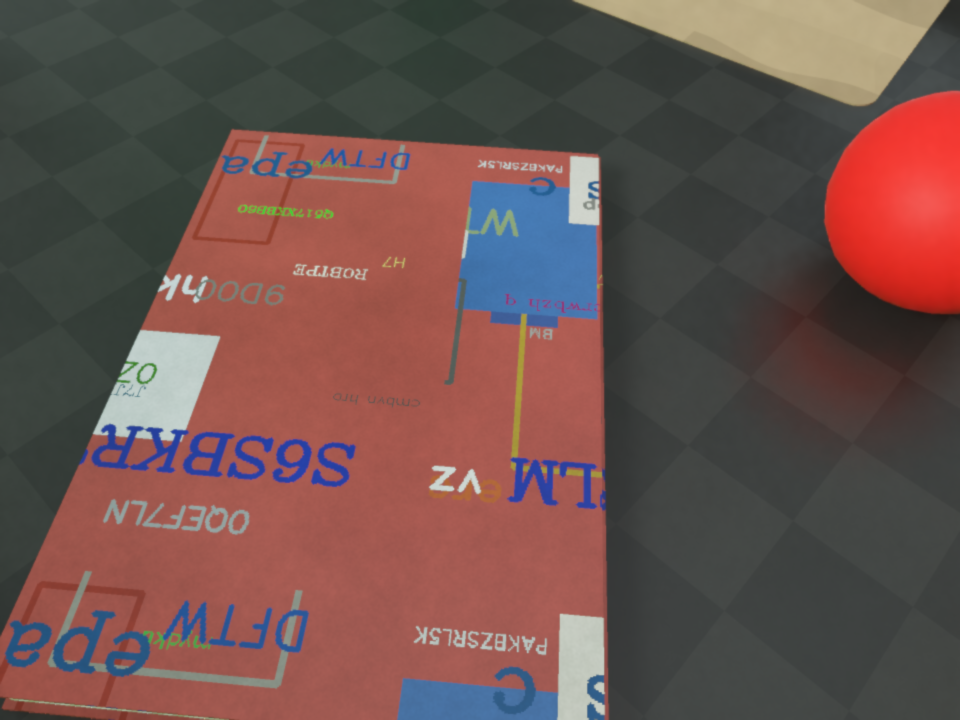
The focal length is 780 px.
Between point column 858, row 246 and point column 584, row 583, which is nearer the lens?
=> point column 584, row 583
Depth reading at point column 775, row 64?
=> 34.7 cm
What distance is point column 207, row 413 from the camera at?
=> 21.5 cm
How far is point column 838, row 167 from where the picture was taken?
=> 24.8 cm
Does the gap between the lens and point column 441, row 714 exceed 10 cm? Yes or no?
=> yes
